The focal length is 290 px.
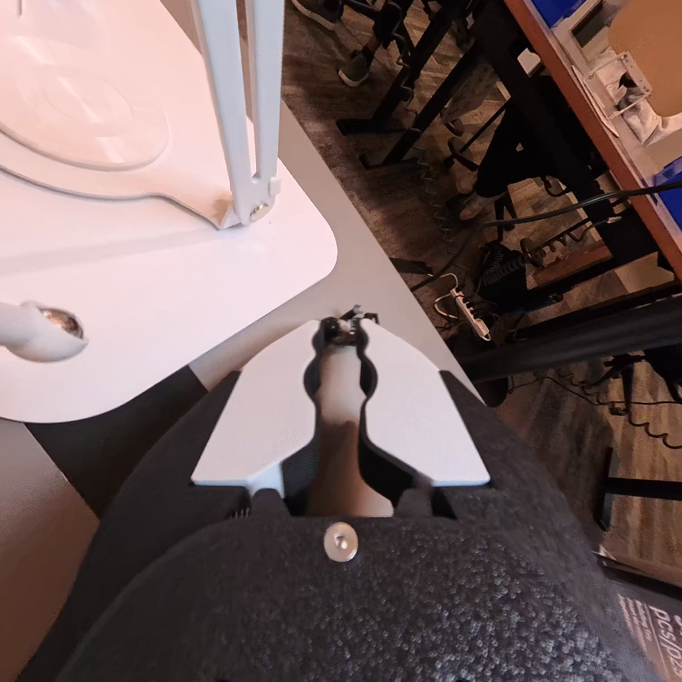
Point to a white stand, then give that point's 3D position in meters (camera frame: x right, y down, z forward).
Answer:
[147,276], at (-0.080, -0.027, 0.119)

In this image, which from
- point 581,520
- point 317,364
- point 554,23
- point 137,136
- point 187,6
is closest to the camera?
point 317,364

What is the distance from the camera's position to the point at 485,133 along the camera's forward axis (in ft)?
7.86

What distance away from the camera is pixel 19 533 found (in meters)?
0.08

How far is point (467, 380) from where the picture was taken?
0.21 metres

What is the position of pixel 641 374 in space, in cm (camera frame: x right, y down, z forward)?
(265.5, 29.4, 253.0)

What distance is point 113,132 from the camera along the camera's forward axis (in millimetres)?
125

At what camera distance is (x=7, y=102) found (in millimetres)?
106

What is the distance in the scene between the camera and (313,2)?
1617mm

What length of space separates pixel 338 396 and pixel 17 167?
156 millimetres

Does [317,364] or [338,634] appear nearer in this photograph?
[338,634]

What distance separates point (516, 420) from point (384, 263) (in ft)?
5.15

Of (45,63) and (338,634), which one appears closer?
(338,634)

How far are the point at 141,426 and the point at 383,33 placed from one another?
223.3cm

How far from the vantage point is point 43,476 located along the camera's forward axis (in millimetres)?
89

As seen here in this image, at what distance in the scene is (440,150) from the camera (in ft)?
6.36

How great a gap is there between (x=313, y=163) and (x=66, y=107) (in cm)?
12.5

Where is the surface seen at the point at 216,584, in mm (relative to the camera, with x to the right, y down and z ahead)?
(-19, 38, 45)
